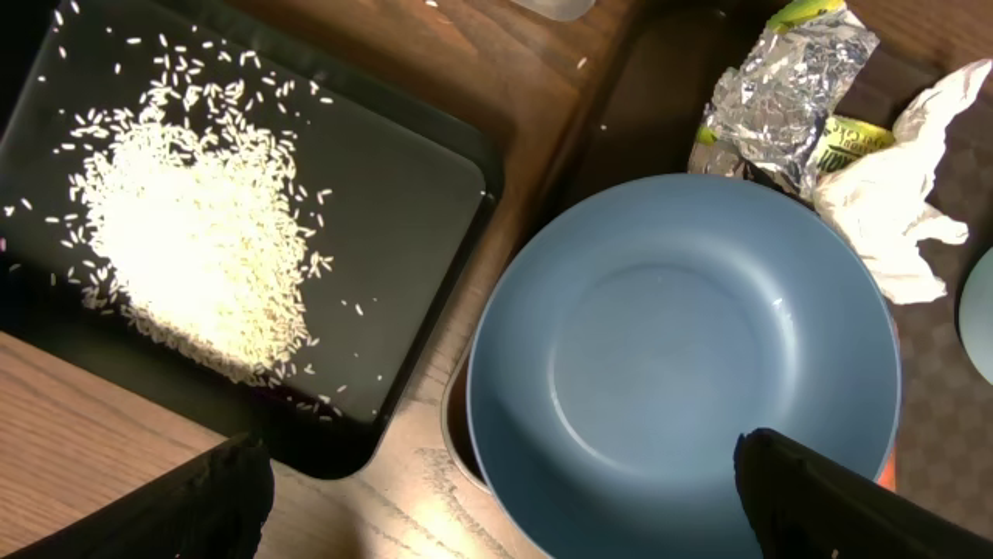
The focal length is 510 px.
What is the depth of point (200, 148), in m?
0.271
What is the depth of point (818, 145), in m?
0.256
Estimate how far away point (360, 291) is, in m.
0.277
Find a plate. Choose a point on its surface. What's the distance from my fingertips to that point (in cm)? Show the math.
Where the fingertips would meet: at (496, 459), depth ~ 9.5 cm
Plate: at (683, 357), depth ~ 27.8 cm
Forward = object depth - fingertip depth = 27.8 - 9.5 = 18.3 cm
Right of the fingertips ~ 10.1 cm
Down from the fingertips ~ 0.9 cm
Distance = sqrt(forward**2 + right**2 + down**2) = sqrt(18.3**2 + 10.1**2 + 0.9**2) = 20.9 cm
